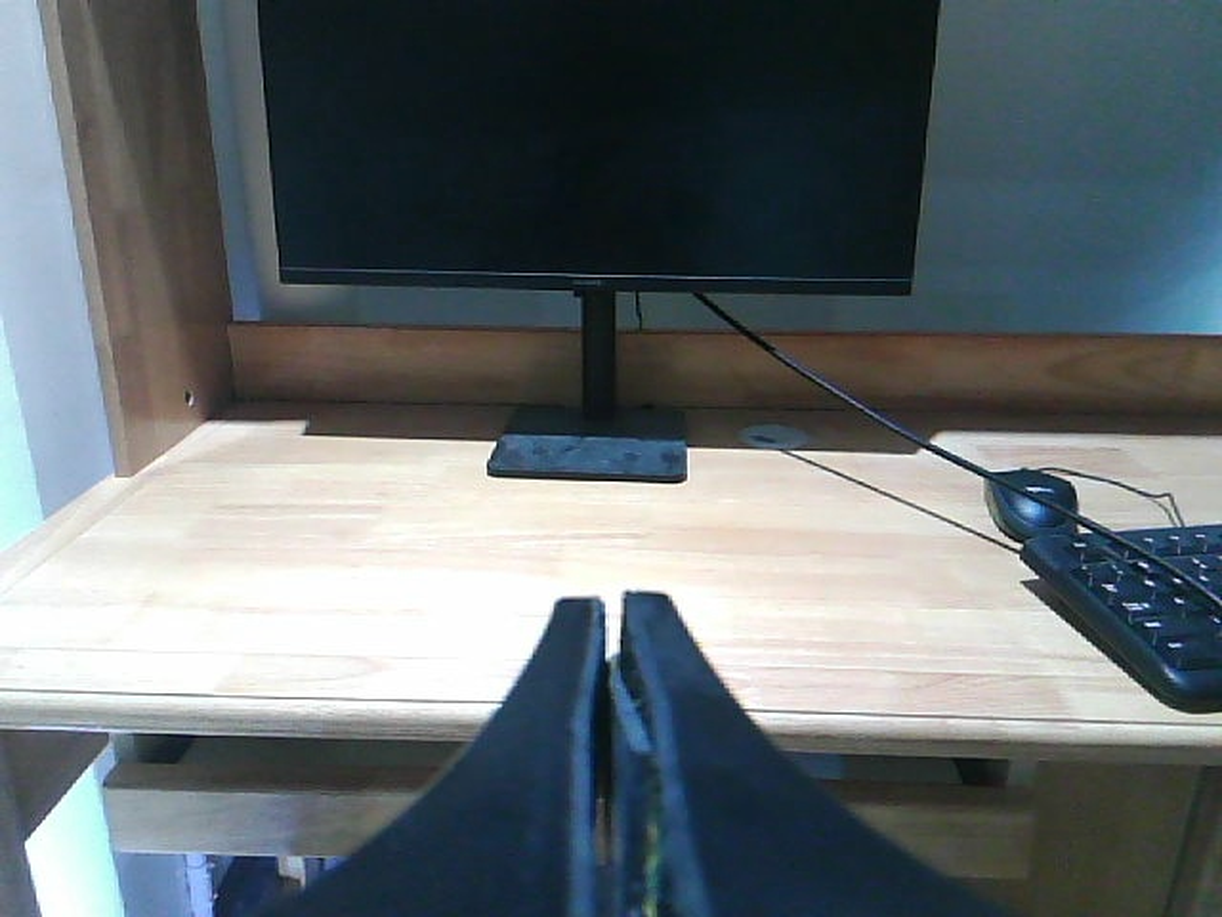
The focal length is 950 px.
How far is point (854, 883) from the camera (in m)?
0.061
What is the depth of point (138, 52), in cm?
78.2
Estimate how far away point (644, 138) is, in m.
0.766
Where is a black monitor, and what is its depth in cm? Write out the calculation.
Position in the image: (596, 144)
Edges: (277, 241), (915, 241)
Size in pixels = 915 − 277 = 638 px
True size ≈ 53.0 cm
Distance = focal length × true size ÷ size in pixels = 950 × 53.0 ÷ 638 = 78.9 cm
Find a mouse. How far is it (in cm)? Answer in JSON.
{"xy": [1028, 509], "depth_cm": 70.3}
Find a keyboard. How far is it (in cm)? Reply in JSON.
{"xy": [1146, 608], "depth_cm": 55.7}
